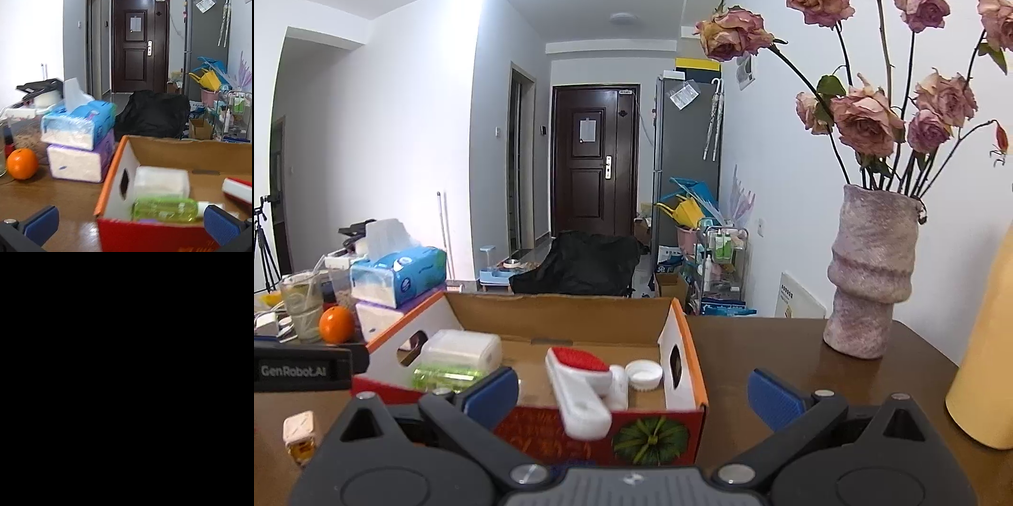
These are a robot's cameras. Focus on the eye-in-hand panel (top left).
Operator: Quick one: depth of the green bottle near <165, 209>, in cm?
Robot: 28.7 centimeters
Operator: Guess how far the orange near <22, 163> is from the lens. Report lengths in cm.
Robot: 38.4 centimeters
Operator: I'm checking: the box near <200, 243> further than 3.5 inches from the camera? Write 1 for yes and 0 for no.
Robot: 1
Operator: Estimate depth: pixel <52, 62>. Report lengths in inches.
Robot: 100.2 inches
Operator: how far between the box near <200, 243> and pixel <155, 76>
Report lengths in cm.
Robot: 451.9 centimeters
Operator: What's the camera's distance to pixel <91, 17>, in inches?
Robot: 140.0 inches
